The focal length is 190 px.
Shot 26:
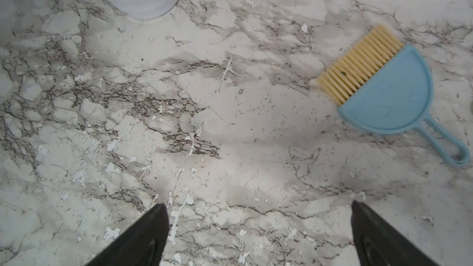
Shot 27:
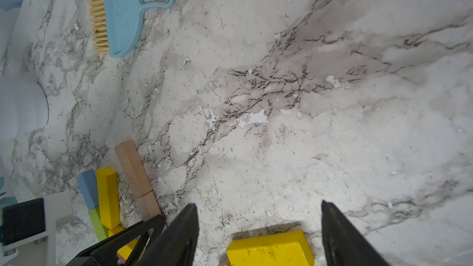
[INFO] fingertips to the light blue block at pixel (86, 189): 15.0 inches
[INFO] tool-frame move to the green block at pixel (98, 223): Left 10.6 inches, down 8.8 inches, forward 5.7 inches
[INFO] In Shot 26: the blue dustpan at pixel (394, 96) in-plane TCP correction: Right 6.1 inches, up 0.0 inches
